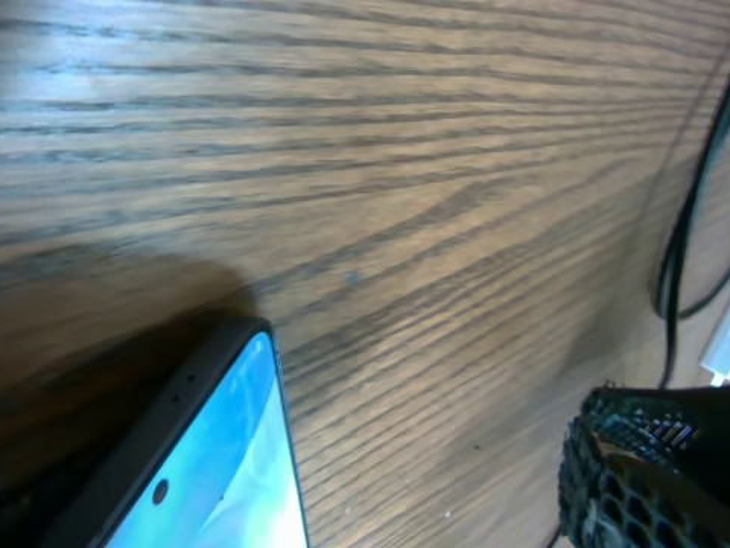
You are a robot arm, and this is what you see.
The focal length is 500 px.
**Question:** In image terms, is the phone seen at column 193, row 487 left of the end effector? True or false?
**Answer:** True

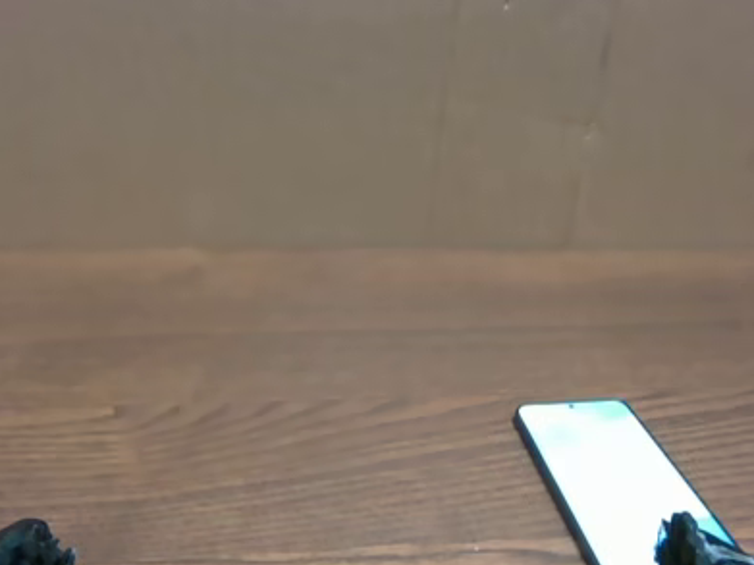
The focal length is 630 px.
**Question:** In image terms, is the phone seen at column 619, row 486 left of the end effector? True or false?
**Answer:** False

